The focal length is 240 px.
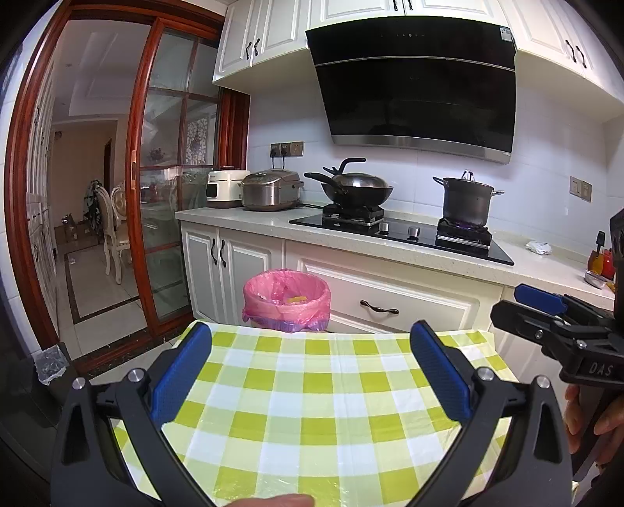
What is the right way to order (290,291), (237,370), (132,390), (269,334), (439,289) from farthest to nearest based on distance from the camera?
1. (290,291)
2. (439,289)
3. (269,334)
4. (237,370)
5. (132,390)

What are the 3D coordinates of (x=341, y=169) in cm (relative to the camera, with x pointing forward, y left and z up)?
(99.1, -12.9, 37.8)

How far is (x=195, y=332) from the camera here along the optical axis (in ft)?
0.317

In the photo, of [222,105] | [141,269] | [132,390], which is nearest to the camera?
[132,390]

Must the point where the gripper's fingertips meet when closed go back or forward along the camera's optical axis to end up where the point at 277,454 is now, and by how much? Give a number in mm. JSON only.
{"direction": "forward", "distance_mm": 131}

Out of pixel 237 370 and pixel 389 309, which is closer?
pixel 237 370

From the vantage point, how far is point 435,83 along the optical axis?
0.686 metres

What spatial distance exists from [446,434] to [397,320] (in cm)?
44.3

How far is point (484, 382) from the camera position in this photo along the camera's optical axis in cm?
6.1

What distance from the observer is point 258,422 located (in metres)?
0.317

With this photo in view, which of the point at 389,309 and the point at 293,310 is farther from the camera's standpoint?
the point at 389,309

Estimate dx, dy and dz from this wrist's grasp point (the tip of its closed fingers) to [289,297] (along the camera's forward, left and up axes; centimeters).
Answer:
(66.4, 7.2, -9.9)

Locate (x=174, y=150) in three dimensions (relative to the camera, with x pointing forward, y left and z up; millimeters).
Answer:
(1226, 851, 666)

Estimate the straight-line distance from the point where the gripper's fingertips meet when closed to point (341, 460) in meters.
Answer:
0.292

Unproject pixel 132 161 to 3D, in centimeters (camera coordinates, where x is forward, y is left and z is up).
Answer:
(96.2, 96.4, 51.5)

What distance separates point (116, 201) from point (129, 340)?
2341mm

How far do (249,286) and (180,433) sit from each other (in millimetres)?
462

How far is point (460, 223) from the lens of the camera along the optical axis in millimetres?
723

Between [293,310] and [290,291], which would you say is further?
[290,291]

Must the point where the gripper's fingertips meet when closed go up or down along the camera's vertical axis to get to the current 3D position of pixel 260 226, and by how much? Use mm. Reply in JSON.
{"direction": "up", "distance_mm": 147}

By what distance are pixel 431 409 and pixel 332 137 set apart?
3.938 ft

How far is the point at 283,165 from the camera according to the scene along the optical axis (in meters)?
1.444

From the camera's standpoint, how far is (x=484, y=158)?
829 millimetres

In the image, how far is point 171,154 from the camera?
3.972ft

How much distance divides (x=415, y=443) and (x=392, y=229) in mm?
696

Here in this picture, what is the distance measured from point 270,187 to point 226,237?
33.1 centimetres

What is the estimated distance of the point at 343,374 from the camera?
44.1cm
